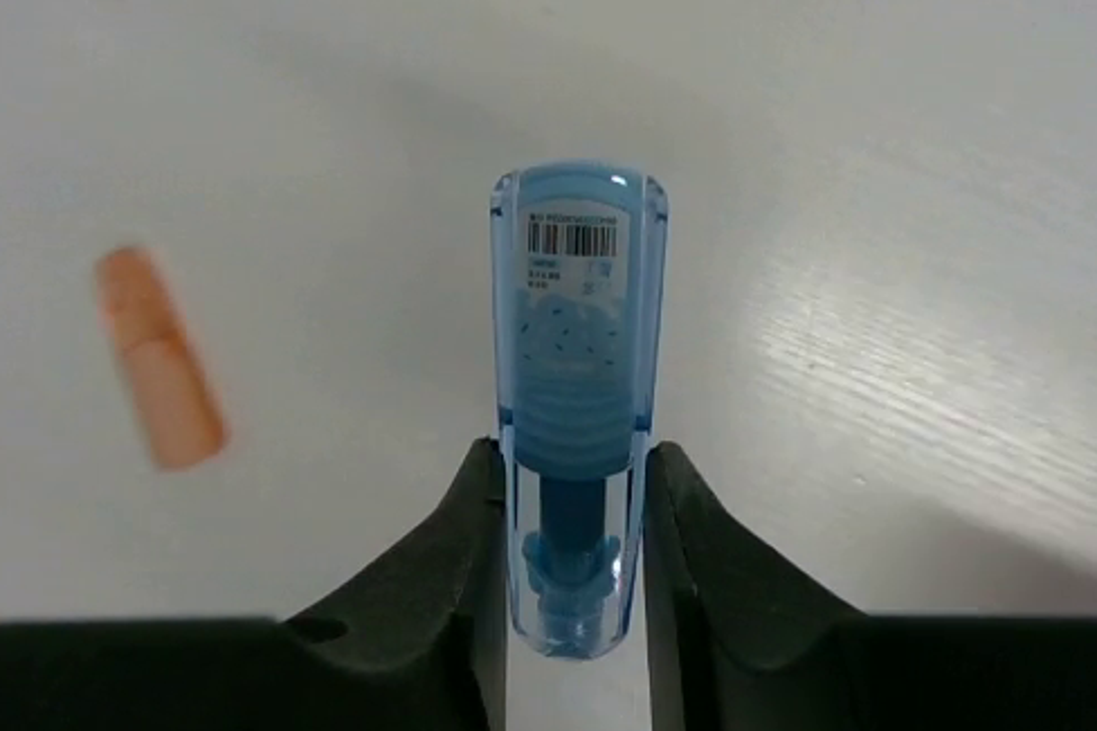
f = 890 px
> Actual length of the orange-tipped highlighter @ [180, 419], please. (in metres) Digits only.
0.089
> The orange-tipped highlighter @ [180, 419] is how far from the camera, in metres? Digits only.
0.345
